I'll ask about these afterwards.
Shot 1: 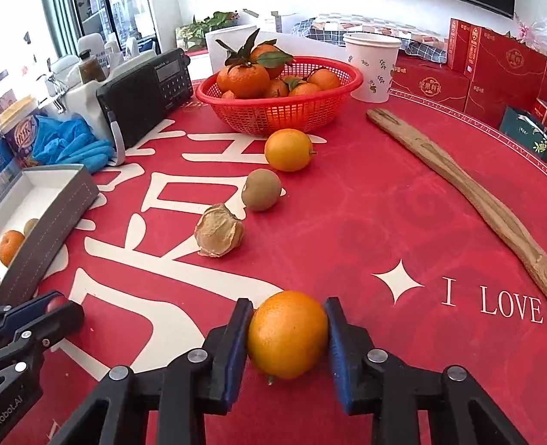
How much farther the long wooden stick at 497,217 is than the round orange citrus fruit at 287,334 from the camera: 51 mm.
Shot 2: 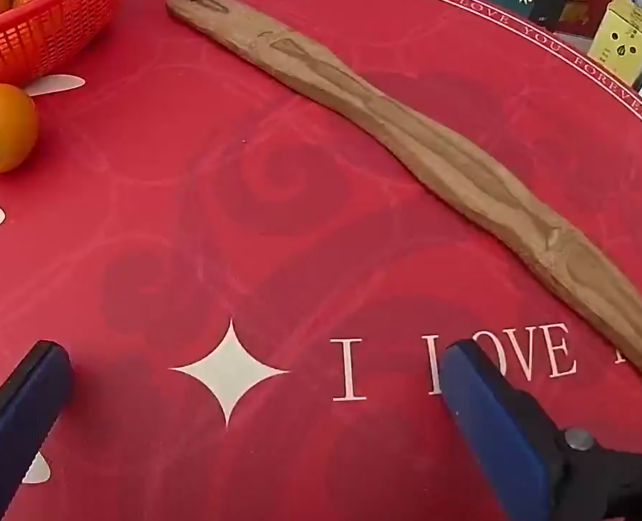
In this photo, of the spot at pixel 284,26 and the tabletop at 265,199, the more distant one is the spot at pixel 284,26.
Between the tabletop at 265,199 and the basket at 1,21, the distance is 122 mm.
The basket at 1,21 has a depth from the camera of 111 mm.
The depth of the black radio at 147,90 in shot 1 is 281 mm.
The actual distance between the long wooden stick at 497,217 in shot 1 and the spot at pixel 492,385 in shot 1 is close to 117 mm.
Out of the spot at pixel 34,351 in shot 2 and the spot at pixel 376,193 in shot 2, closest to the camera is the spot at pixel 34,351 in shot 2.
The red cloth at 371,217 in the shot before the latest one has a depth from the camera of 166 mm.
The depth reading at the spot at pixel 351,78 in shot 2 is 171 mm.
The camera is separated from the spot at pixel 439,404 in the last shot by 116 mm.
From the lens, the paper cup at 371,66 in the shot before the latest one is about 255 mm away.
